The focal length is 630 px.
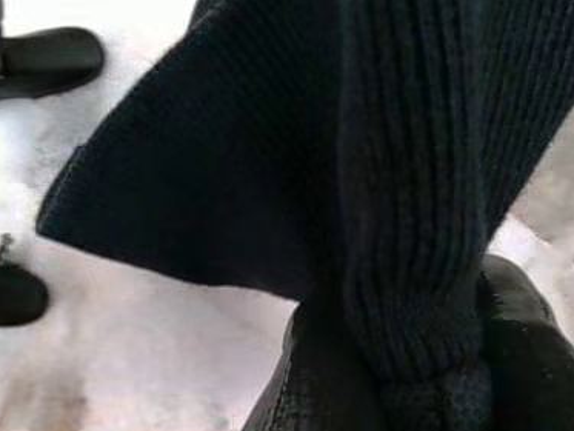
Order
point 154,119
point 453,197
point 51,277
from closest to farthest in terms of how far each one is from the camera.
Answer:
point 453,197 → point 154,119 → point 51,277

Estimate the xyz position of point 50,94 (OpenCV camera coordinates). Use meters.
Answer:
(-0.272, -0.138, 0.736)

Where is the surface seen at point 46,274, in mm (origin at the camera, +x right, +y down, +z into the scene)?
(-278, 69, 728)

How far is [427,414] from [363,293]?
0.046ft

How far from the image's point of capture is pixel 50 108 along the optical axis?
0.741 metres

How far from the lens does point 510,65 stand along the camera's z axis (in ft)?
0.224

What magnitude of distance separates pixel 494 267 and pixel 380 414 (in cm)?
2.8

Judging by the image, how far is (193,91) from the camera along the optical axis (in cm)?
8.3

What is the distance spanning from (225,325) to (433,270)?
71.7 centimetres

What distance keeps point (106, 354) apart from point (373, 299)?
72.4cm

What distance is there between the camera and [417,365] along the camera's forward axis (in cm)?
6.4

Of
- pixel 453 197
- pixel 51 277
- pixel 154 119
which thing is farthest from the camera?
pixel 51 277

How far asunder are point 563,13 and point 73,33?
0.735 metres

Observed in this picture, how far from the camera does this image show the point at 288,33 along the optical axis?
3.02 inches

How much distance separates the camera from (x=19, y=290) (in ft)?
2.271

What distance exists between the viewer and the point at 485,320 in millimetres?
69

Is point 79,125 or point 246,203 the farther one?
point 79,125

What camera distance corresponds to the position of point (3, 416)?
710 mm

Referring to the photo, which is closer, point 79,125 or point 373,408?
point 373,408

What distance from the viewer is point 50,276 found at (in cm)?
72.8

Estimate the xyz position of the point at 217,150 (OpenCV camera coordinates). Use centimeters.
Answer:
(-0.9, -0.9, 8.7)

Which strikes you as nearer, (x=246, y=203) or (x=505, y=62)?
(x=505, y=62)

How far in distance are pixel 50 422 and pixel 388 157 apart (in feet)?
2.494
